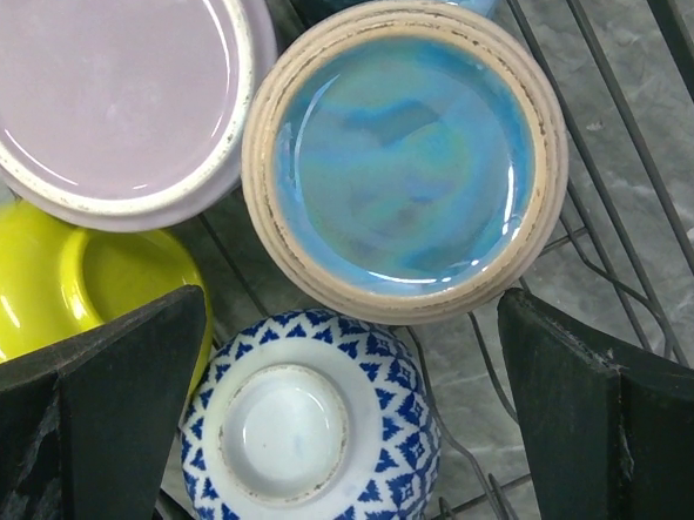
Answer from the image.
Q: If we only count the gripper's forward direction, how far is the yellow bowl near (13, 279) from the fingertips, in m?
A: 0.008 m
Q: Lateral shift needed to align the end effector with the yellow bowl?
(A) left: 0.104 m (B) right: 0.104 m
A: A
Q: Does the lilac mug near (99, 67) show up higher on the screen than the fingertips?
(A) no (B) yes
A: B
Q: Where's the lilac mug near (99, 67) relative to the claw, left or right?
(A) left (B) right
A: A
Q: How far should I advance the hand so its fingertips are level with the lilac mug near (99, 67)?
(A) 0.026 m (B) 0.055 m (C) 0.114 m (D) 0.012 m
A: B
